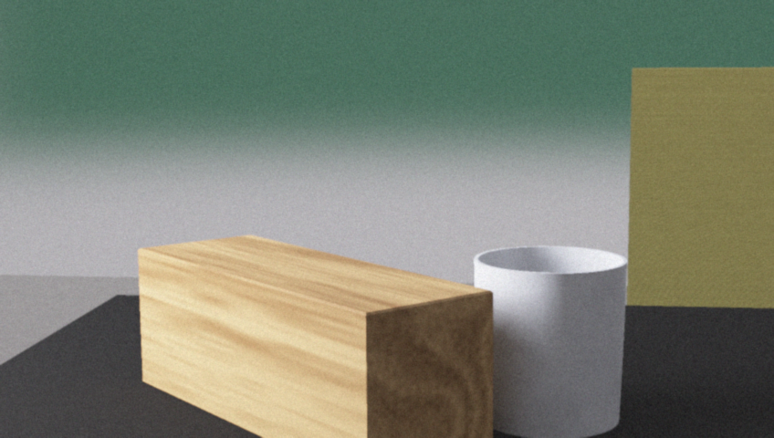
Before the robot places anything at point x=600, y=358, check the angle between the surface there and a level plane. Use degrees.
88 deg.

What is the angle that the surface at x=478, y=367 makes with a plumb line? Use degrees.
0 deg.

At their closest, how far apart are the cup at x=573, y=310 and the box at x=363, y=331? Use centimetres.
1.6 cm.

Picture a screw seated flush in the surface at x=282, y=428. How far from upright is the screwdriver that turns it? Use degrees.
90 deg.

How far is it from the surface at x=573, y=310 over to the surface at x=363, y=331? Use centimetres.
8.8 cm.

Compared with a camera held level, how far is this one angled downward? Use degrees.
8 deg.

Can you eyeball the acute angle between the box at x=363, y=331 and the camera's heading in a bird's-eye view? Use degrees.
38 deg.

